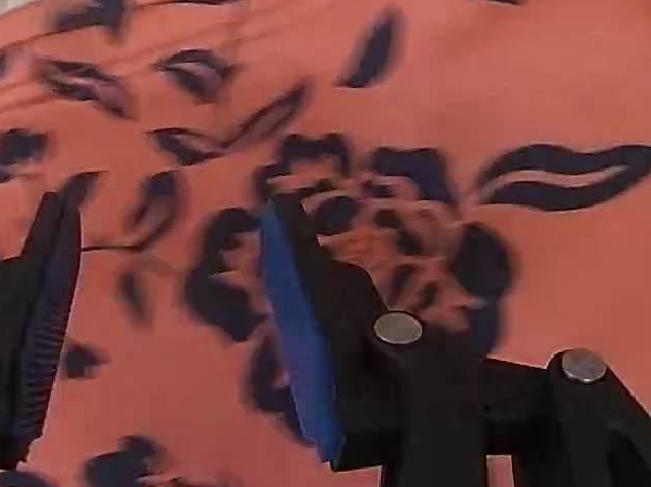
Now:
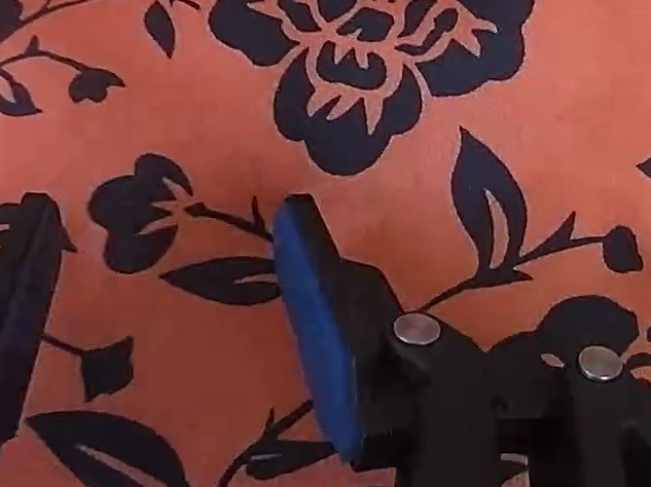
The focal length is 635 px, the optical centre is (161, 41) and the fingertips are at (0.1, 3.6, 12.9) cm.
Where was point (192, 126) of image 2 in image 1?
[178, 408]
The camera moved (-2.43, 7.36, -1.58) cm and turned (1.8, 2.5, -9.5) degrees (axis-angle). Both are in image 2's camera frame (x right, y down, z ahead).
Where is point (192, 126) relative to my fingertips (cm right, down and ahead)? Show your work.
Match in image 1: (178, 408)
Lens distortion: too large to triangulate
Estimated depth ~ 15.2 cm
Right of the camera = (x - centre x) * depth / focal length = (192 - 161) * 15.2 / 635 = 0.7 cm
Down from the camera = (y - centre y) * depth / focal length = (126 - 41) * 15.2 / 635 = 2.0 cm
Offset = (right, down, depth) - fingertips = (0.7, 2.0, 15.2) - (0.1, 3.6, 12.9) = (0.6, -1.6, 2.3) cm
Would the fingertips close on that exact spot? no
